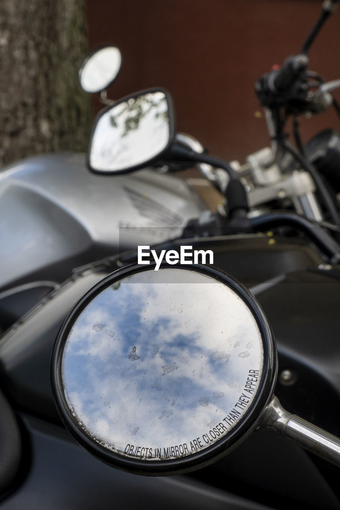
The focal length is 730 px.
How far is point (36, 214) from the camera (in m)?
0.797
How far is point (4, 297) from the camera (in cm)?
75.4
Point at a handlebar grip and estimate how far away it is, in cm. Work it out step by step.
Location: (288, 73)
Endpoints: (270, 89), (305, 55)
Size in the image = √((305 − 270)² + (89 − 55)²) = 49 px
Real size ≈ 5.8 cm
Distance from the camera = focal length × real size / size in the image = 730 × 5.8 / 49 = 86.4 cm
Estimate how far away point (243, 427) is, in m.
0.415
